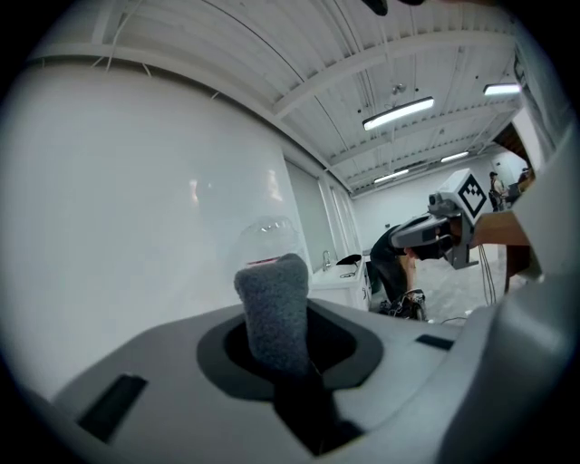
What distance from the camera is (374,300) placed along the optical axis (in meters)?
1.85

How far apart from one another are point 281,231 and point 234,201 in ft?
1.72

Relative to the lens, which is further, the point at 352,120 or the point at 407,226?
the point at 352,120

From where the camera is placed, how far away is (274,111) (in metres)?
1.28

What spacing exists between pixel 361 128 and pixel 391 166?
7.888 ft

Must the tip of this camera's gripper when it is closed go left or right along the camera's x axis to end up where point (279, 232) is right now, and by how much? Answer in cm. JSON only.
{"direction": "left", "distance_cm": 4.7}

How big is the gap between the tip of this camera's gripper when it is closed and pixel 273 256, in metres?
0.41

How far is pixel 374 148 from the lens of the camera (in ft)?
7.43

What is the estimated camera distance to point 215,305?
0.62m

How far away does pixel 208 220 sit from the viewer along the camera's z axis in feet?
2.37

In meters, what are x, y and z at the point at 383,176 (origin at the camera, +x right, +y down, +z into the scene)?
(3.086, -1.814, 3.744)

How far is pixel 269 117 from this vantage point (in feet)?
4.20

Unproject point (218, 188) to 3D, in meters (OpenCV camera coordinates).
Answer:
(-0.459, -0.281, 0.815)

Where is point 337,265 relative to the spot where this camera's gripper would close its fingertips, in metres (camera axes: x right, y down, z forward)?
(0.682, 0.421, 1.739)

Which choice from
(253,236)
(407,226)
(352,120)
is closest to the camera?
(407,226)

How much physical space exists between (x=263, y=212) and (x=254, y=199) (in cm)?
12.5

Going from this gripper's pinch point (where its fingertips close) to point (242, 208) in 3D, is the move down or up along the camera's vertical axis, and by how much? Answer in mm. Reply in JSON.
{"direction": "up", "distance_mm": 217}

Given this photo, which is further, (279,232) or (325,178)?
(325,178)

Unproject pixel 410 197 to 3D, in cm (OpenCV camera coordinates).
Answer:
(445.6, -127.1, 392.8)

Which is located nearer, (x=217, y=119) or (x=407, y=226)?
(x=407, y=226)

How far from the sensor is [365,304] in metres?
1.22

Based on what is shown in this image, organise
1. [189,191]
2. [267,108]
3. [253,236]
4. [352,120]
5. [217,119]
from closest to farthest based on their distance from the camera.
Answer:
[253,236]
[189,191]
[217,119]
[267,108]
[352,120]

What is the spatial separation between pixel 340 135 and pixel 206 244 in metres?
2.67

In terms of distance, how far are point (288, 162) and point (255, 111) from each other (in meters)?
1.03

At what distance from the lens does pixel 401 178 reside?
395.0 cm

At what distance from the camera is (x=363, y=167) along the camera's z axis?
3.53 m

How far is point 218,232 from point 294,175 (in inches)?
67.95
